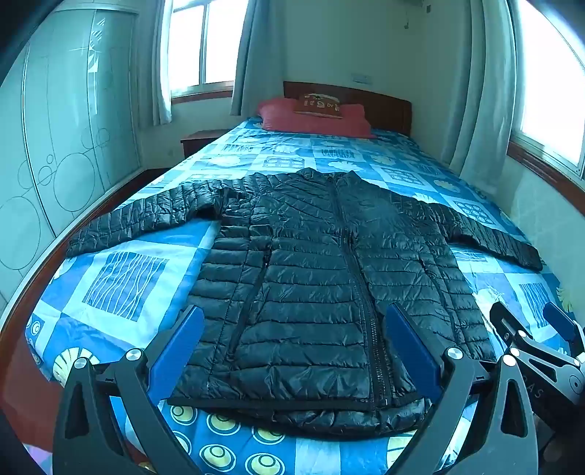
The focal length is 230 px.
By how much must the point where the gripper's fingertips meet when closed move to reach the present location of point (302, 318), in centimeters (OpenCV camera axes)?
(1.1, 6.2, 14.8)

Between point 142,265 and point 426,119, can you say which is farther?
point 426,119

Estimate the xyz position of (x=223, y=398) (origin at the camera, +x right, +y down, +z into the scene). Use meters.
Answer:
(-0.075, 0.162, 0.186)

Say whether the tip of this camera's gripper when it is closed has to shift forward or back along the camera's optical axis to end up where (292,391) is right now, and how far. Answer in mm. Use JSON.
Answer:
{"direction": "forward", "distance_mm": 58}

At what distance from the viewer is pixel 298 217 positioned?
0.491m

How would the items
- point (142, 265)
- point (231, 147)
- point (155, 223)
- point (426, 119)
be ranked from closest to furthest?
point (142, 265) → point (155, 223) → point (231, 147) → point (426, 119)

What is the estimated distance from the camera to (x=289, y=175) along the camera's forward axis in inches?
26.79

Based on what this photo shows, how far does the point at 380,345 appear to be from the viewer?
0.247 meters

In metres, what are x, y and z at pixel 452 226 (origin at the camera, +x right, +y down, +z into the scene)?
(0.431, -0.047, 0.501)

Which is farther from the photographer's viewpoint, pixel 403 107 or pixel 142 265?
pixel 403 107

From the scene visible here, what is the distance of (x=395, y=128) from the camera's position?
169.3 centimetres

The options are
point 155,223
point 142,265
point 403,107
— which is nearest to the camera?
point 142,265

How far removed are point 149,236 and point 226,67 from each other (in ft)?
6.895

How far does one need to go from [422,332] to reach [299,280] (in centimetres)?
26.6

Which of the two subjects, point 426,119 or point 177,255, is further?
point 426,119

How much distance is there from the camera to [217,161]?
0.843 metres

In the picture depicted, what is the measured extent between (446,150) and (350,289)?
1.201m

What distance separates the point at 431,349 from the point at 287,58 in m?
2.151

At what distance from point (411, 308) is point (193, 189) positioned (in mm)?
579

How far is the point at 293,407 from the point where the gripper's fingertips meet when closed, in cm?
13.5

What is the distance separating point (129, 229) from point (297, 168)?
23.53 inches

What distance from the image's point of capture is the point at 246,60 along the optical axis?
1365 millimetres

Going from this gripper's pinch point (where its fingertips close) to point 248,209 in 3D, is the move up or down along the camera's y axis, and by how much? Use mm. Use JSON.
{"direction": "up", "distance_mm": 113}

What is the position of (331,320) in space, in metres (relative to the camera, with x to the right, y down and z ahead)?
(0.048, 0.099, 0.278)

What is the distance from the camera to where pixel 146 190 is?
60.4 cm

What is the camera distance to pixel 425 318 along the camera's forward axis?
276 millimetres

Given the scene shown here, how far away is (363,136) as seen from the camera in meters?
1.425
